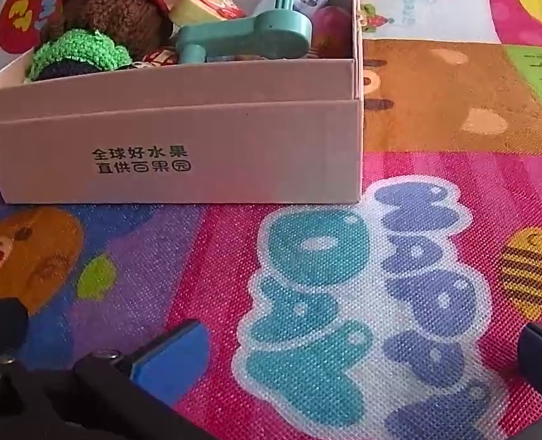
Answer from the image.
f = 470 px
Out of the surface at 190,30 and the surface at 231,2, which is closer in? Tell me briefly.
I'd say the surface at 190,30.
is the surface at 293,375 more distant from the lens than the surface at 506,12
no
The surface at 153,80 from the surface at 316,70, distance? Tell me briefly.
About 6.6 centimeters apart.
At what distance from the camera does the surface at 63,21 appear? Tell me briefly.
23.3 centimeters.
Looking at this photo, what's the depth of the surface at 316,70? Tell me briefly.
It's 17.2 centimeters away.
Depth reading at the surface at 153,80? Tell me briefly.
18.2 centimeters or so.
